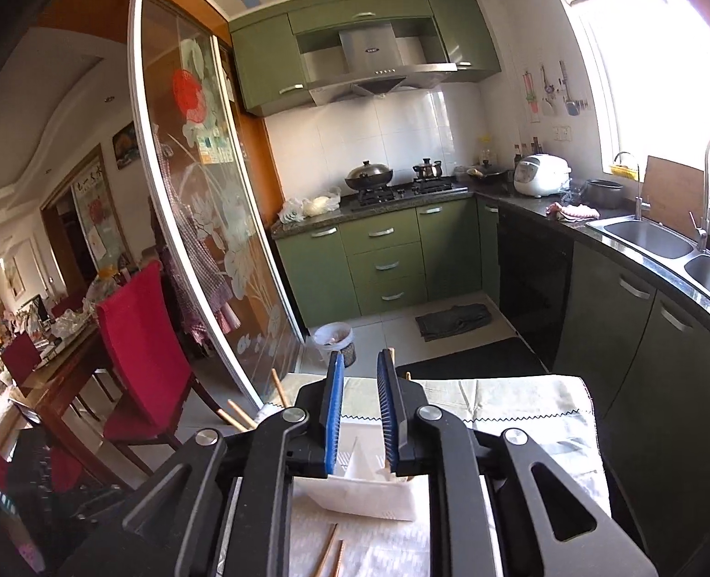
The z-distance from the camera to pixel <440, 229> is 165.0 cm.
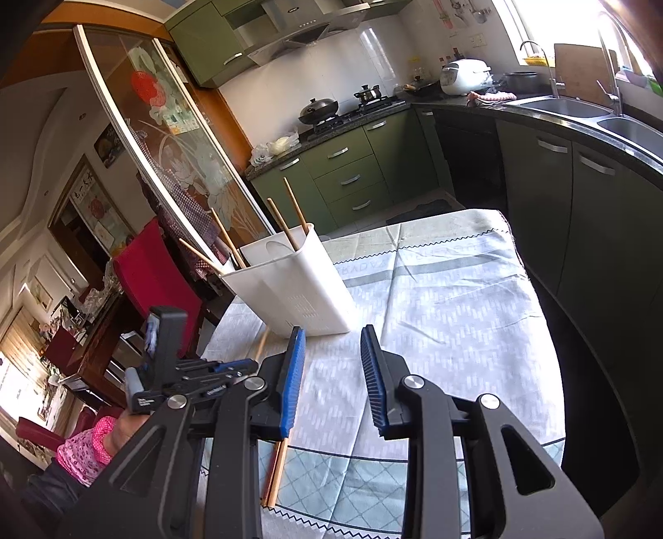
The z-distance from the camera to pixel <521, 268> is 29.5 cm.
